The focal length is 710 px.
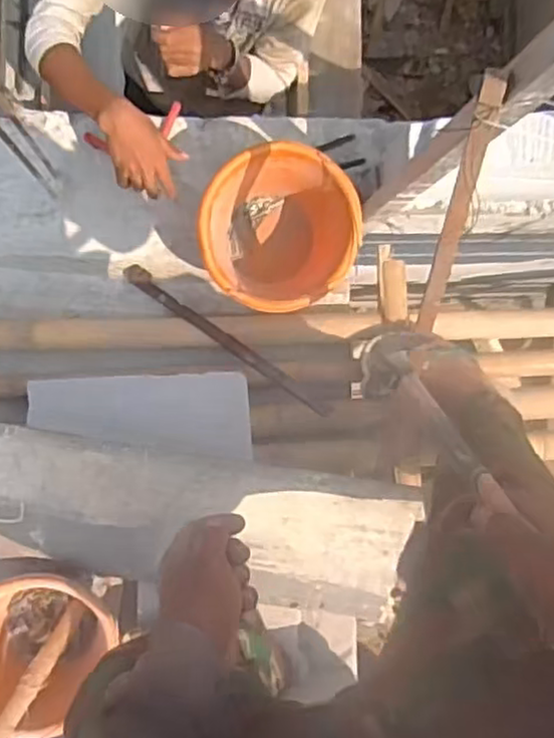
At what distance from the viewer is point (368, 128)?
1.308m

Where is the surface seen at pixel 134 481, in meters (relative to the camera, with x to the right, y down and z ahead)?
(-0.215, 0.169, 1.055)

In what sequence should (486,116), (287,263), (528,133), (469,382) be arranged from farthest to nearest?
(287,263) → (469,382) → (528,133) → (486,116)

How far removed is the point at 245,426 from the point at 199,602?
1.975 ft

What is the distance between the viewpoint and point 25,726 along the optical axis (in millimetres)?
1124

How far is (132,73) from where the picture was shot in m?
1.617

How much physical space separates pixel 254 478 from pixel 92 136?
0.672 metres

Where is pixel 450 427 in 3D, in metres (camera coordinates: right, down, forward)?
(0.281, 0.095, 1.177)

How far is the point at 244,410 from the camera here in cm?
113.3

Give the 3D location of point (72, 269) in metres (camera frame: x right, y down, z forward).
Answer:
(-0.369, -0.179, 1.251)

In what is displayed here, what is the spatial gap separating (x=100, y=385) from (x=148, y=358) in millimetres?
128

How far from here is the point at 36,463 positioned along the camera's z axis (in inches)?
40.43

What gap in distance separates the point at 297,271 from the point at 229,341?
212 millimetres

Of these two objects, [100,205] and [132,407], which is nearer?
[132,407]

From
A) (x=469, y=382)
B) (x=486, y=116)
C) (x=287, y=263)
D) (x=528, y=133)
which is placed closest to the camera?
(x=486, y=116)

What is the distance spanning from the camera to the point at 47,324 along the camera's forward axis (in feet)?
3.914

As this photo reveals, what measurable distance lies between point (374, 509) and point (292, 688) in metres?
0.327

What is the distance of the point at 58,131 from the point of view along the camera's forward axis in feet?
4.072

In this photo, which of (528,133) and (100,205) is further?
(100,205)

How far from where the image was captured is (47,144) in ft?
4.061

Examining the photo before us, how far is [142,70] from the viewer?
61.53 inches

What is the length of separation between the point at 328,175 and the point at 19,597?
92.0 cm

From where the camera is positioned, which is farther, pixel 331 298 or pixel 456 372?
pixel 331 298
